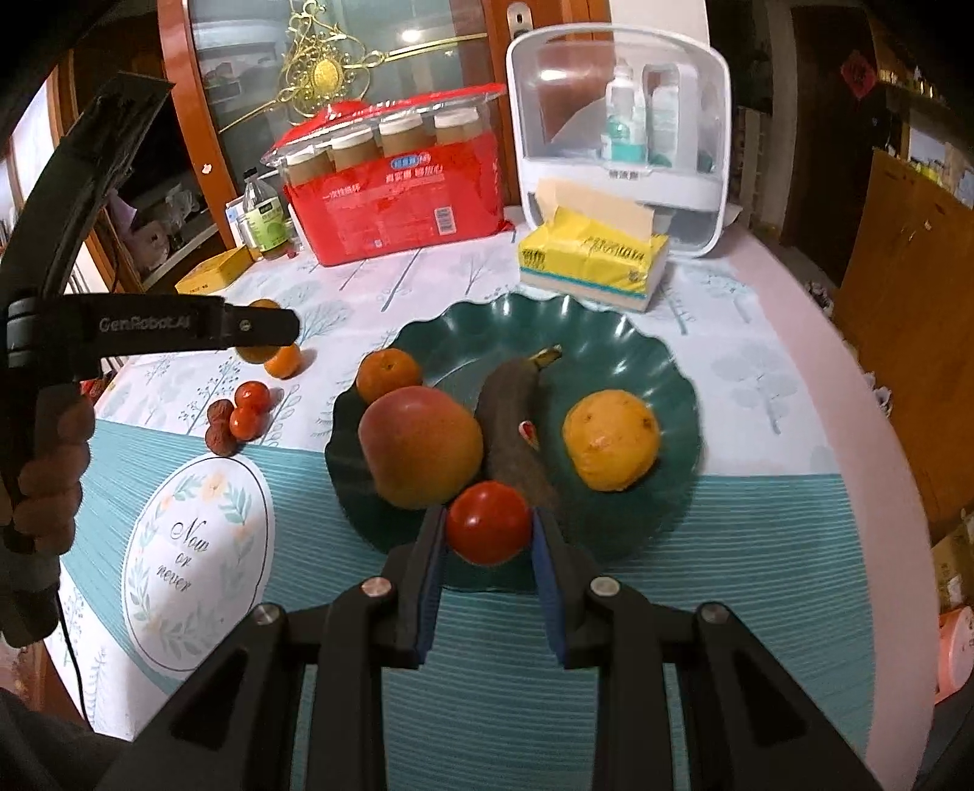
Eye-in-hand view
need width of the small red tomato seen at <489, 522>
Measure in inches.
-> 1.1 in
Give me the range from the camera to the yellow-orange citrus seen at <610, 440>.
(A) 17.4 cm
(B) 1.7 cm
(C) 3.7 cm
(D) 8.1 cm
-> (A)
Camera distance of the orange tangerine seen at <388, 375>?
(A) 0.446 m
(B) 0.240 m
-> (B)
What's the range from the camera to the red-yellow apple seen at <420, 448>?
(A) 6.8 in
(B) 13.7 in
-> (A)
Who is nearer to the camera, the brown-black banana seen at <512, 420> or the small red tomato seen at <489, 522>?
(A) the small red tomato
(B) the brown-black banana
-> (A)
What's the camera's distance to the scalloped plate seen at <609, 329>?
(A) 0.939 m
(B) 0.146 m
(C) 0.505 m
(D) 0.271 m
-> (D)
